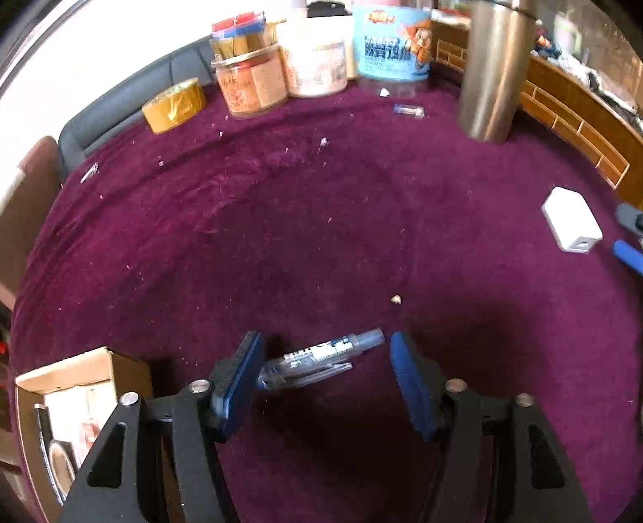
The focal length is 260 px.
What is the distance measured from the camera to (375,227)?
0.549ft

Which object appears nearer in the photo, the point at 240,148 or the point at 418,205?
the point at 418,205

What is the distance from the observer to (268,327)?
0.137 meters

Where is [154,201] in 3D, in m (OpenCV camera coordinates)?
(-0.167, -0.062, 0.210)

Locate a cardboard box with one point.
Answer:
(75, 389)

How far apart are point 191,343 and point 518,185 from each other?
300mm

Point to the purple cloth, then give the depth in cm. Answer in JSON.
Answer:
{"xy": [324, 224], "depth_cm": 17.2}

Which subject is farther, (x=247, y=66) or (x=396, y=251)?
(x=247, y=66)

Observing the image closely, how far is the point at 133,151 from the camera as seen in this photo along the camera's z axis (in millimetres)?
289

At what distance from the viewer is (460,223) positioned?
164mm

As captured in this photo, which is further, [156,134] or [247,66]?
[156,134]

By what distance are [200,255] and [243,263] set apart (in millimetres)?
37

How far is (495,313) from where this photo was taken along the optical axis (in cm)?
12.8

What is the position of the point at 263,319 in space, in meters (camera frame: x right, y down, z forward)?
(-0.033, 0.033, 0.140)

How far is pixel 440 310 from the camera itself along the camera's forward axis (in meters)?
0.133

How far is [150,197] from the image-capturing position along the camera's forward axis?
214mm

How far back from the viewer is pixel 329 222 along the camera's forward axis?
172 mm

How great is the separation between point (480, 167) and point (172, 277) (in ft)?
0.919

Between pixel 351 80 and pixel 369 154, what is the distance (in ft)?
0.630
